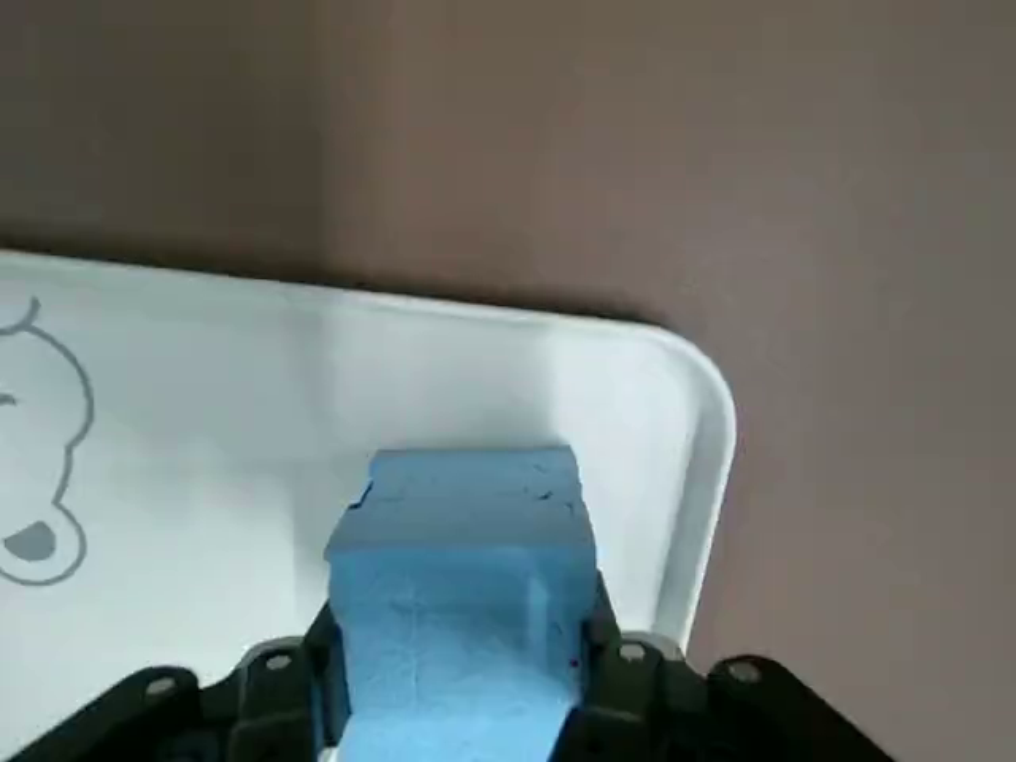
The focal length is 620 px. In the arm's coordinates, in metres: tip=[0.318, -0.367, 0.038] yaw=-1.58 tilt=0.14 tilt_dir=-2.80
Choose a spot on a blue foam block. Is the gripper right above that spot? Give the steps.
Blue foam block: at (465, 548)
Going straight down, the gripper lands at: (476, 599)
Gap right in the image ≈ -0.001 m
Gap up in the image ≈ 0.026 m
Image right, in the arm's axes = (cos(yaw), sin(yaw)) = (cos(-1.58), sin(-1.58)) = (-0.009, -1.000)
Image up, in the arm's axes = (-sin(yaw), cos(yaw)) = (1.000, -0.009)
Move = gap right × image right + gap up × image up = -0.001 × (-0.009, -1.000) + 0.026 × (1.000, -0.009) = (0.026, 0.001) m
New position = tip + move = (0.318, -0.367) + (0.026, 0.001) = (0.344, -0.366) m
Length of the move = √(0.026² + 0.001²) = 0.026 m
Lined up (within 0.02 m)? 0.026 ≥ 0.02, so no
